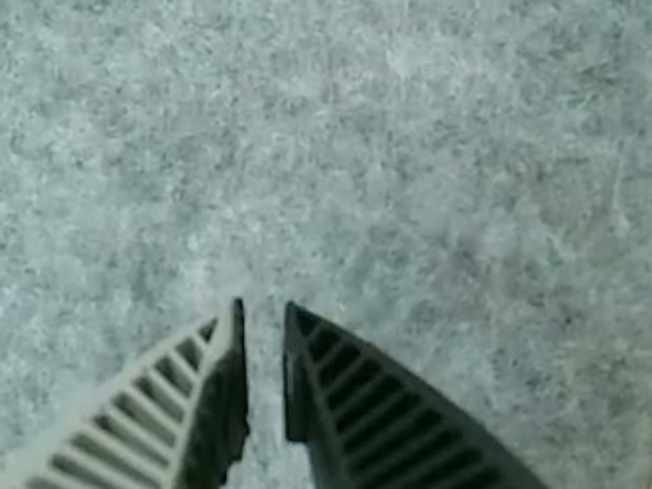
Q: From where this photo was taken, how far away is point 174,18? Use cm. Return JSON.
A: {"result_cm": 17.8}
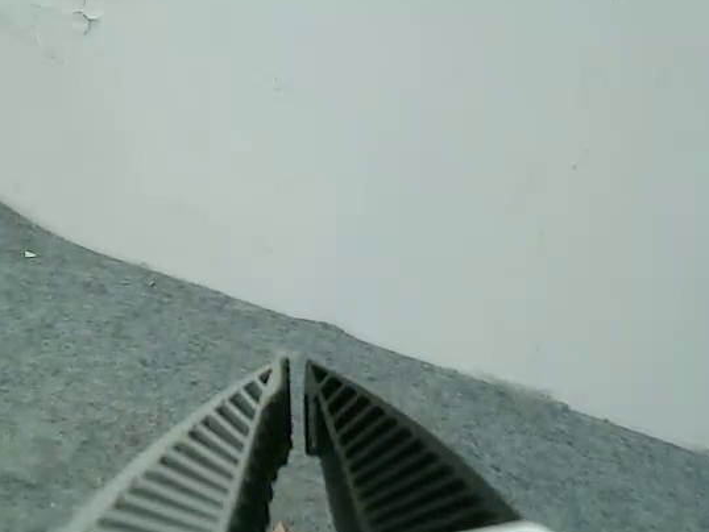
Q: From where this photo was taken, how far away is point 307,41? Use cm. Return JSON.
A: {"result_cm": 41.7}
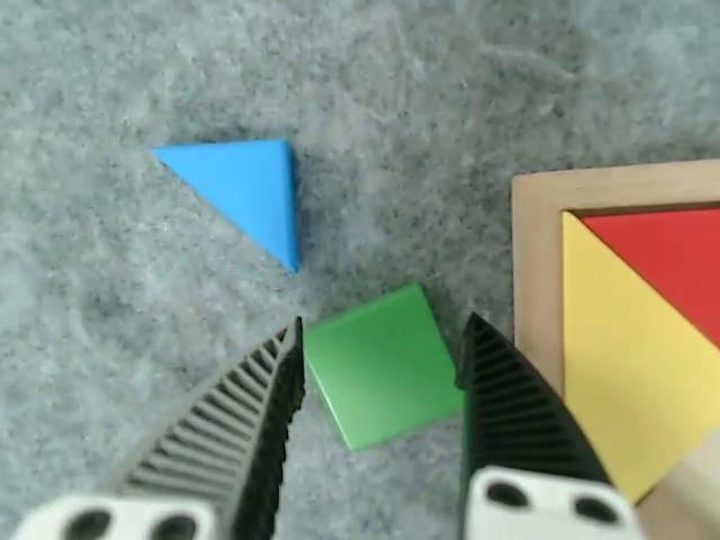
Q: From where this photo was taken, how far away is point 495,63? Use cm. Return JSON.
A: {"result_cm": 11.5}
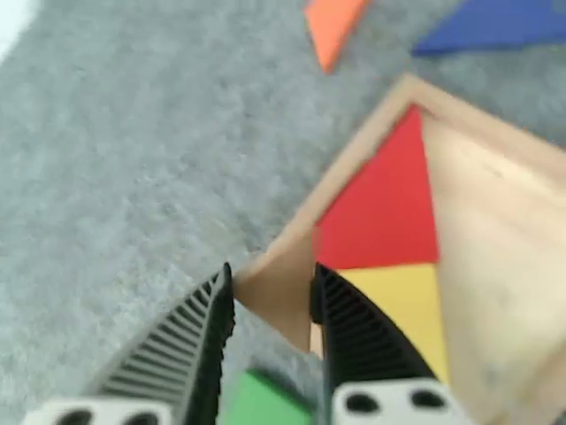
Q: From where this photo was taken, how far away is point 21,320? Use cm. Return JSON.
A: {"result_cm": 23.8}
